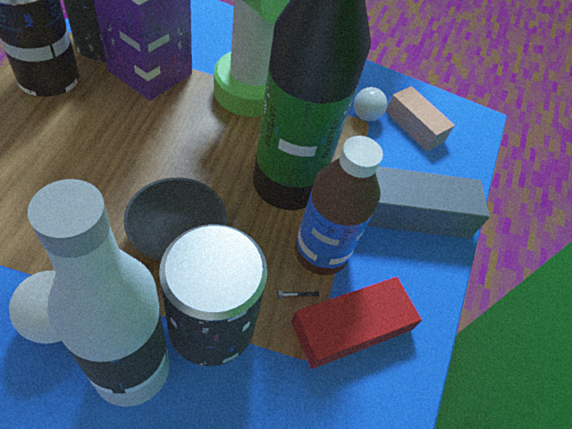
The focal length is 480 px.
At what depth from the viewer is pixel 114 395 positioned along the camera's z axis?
34.9 centimetres

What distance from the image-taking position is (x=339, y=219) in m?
0.39

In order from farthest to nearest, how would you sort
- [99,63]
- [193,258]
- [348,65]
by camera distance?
[99,63] > [348,65] > [193,258]

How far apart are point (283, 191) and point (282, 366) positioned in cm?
16.6

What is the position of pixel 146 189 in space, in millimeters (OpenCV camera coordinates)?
(-133, -23, 458)

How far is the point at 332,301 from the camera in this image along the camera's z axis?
422 mm

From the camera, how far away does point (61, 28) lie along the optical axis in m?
0.49

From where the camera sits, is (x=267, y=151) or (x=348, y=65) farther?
(x=267, y=151)

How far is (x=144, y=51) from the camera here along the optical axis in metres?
0.50

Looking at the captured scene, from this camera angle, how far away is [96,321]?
0.25 metres

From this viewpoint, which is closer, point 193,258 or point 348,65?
point 193,258

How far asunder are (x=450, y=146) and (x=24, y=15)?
0.48 m

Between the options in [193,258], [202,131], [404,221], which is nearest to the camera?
[193,258]

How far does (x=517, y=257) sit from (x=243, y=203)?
144.4cm

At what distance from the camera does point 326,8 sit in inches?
12.95

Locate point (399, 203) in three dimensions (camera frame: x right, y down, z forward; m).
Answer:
(0.111, -0.011, 0.472)

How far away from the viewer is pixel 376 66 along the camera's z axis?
2.158ft

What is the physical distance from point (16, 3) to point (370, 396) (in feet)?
1.55

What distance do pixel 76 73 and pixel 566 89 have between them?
2.33 metres

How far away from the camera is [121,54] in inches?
21.05

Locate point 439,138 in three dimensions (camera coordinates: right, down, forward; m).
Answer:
(0.182, -0.091, 0.571)

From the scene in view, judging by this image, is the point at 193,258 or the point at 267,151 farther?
the point at 267,151

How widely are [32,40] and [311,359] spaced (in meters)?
0.41
